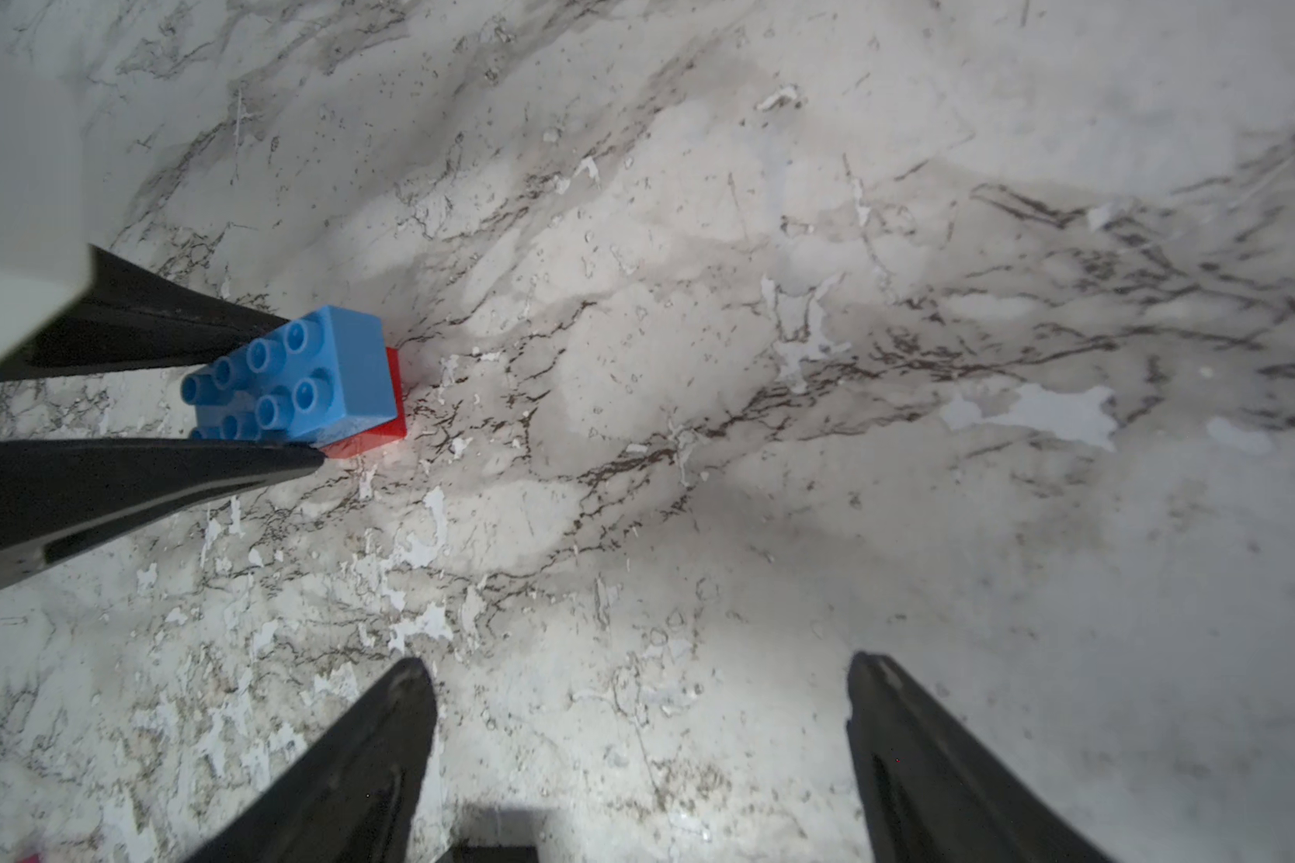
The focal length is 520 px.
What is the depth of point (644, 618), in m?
0.146
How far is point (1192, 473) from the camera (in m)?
0.108
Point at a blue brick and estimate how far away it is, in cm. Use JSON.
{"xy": [308, 379], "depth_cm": 14.6}
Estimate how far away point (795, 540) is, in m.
0.134
